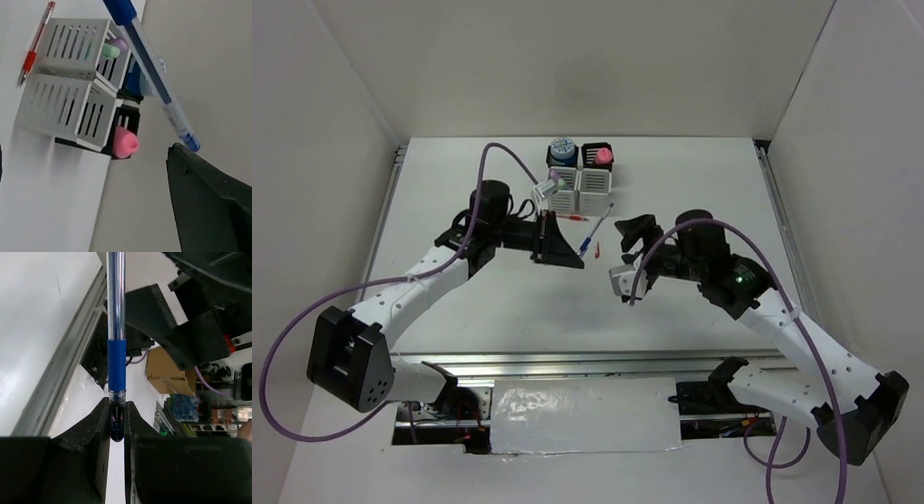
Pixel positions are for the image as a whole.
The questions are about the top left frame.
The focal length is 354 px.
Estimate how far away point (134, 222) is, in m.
0.704
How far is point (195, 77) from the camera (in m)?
0.705
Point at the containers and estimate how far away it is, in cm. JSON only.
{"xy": [72, 105], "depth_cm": 45.1}
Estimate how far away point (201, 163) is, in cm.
11.6
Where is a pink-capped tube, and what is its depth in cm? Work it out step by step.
Pixel: (126, 143)
Edge pixels: (125, 127), (125, 158)
Apparent size = 158 - 127 = 31 px
True size: about 4.5 cm
Distance = focal length * true size / apparent size = 354 * 4.5 / 31 = 51.4 cm
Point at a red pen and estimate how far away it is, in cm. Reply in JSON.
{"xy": [36, 45], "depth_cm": 50.2}
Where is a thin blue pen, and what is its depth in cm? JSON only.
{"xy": [130, 28], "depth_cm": 15.0}
